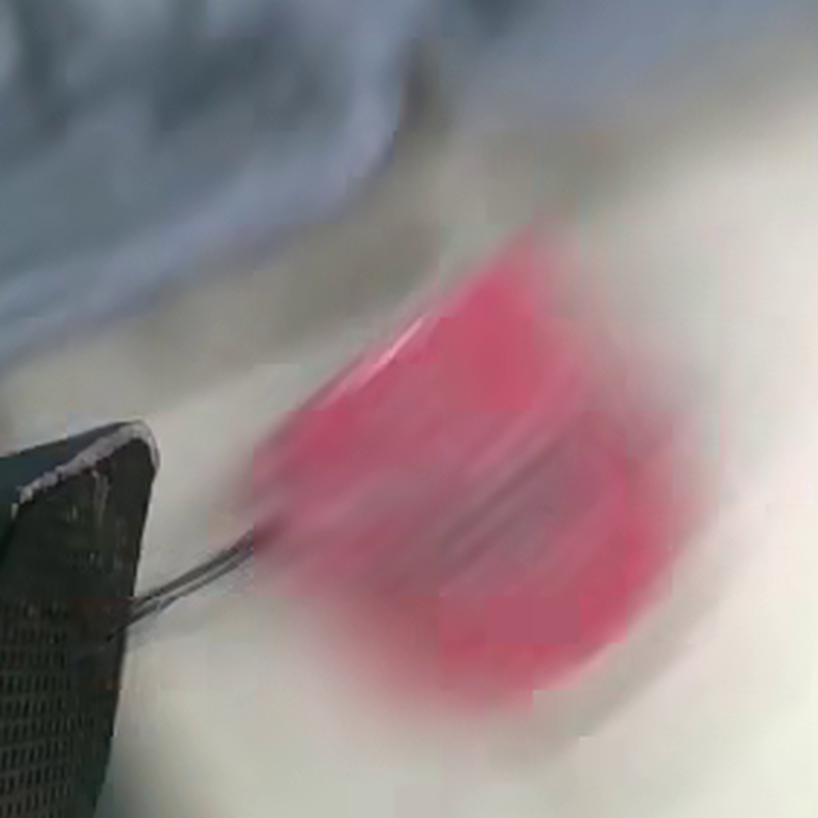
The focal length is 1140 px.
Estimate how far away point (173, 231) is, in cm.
17.7
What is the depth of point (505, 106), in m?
0.182
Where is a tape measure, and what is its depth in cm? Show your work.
Position in the image: (470, 507)
Endpoints: (310, 401), (533, 688)
Size in the image = √((533 − 310)² + (688 − 401)²) = 363 px
Real size ≈ 5.6 cm
Distance = focal length × real size ÷ size in the image = 1140 × 5.6 ÷ 363 = 17.6 cm
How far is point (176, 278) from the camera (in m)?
0.173
